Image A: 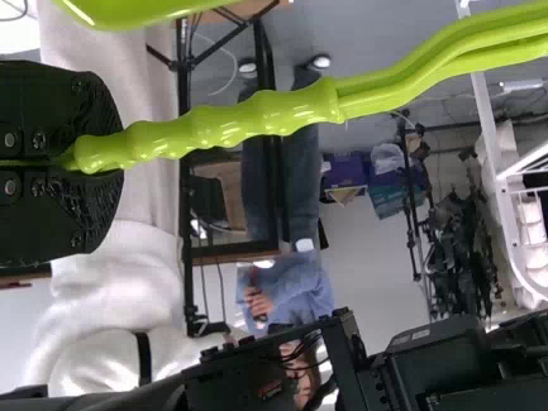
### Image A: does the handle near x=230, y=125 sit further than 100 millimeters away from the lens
Yep.

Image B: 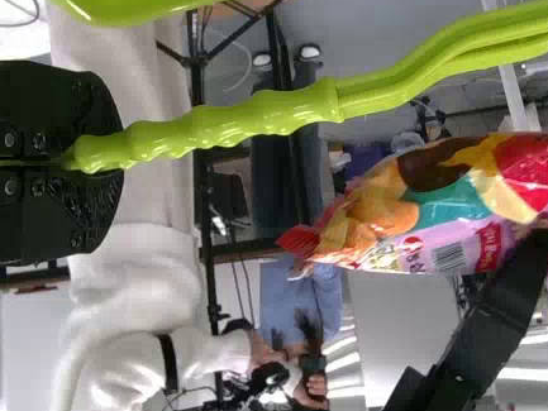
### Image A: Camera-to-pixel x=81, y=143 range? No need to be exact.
Around 171 millimeters.

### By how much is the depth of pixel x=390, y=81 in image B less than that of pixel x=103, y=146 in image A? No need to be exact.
30 millimeters.

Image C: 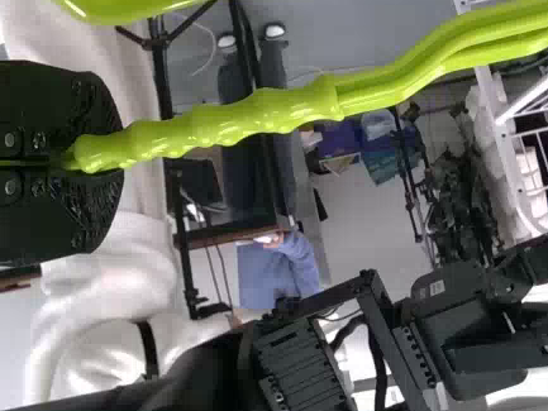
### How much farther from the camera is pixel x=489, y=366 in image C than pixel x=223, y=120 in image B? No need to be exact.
113 millimeters.

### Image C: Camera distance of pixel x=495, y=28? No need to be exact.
Around 139 millimeters.

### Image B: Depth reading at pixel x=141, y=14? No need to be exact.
Around 333 millimeters.

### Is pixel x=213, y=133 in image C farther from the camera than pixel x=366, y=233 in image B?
Nope.

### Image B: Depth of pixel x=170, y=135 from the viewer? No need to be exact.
Around 149 millimeters.

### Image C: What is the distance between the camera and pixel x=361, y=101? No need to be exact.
Around 146 millimeters.

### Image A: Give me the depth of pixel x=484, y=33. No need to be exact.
Around 149 millimeters.

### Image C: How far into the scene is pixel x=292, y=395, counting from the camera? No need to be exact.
Around 285 millimeters.

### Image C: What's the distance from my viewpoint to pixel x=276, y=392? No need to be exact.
Around 288 millimeters.

